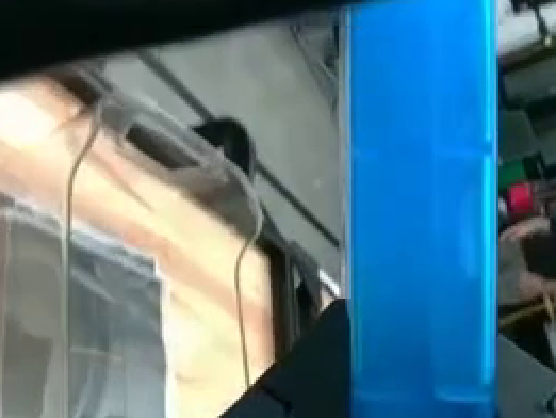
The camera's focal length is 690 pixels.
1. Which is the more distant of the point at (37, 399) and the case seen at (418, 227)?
point at (37, 399)
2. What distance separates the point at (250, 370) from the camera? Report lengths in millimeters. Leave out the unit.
634
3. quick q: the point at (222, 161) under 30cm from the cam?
Nope
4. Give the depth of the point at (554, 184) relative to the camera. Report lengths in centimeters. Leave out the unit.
380.6
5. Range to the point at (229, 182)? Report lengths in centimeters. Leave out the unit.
65.3
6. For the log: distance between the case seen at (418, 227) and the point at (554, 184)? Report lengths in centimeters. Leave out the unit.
405.4
